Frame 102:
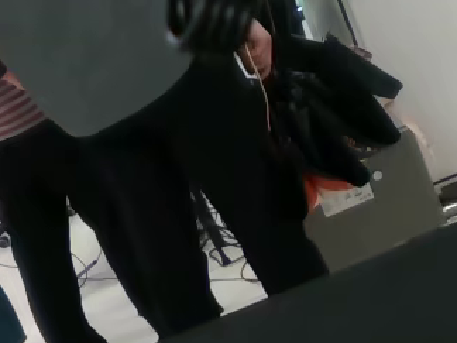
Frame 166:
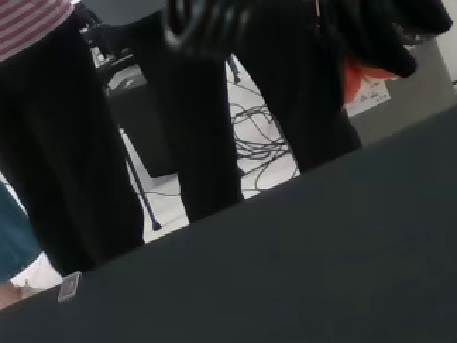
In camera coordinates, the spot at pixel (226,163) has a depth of 1.74 metres.
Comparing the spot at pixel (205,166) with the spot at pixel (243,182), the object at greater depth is the spot at pixel (243,182).
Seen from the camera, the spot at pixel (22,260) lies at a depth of 2.59 metres.
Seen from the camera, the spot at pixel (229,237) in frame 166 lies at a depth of 0.76 metres.
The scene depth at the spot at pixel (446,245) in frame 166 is 0.60 metres.
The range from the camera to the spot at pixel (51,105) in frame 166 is 1.66 metres.
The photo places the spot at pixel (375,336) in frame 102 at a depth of 0.70 metres.
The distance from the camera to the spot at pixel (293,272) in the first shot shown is 1.69 metres.
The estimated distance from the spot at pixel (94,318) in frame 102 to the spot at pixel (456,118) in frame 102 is 1.39 metres.
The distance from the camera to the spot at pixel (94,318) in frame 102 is 3.00 metres.
